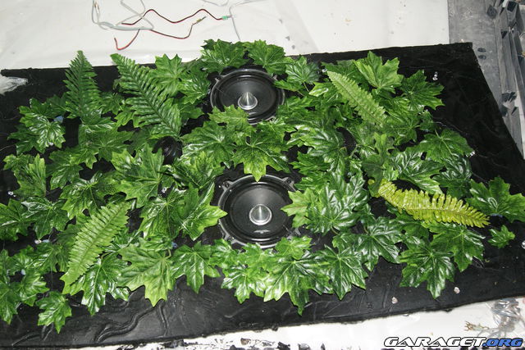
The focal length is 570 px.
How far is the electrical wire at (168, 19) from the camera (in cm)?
146.8
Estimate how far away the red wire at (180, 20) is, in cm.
146.8
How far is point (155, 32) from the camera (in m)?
1.426
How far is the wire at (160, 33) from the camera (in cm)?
143.1
